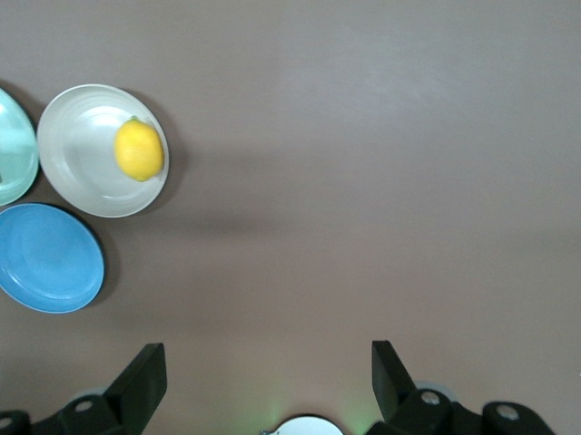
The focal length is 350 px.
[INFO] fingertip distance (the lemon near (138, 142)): 16.1 inches
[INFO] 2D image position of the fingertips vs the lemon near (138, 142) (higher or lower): lower
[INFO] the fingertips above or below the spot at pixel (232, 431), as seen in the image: above
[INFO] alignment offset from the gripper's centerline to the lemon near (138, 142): 7.8 inches left and 5.0 inches up
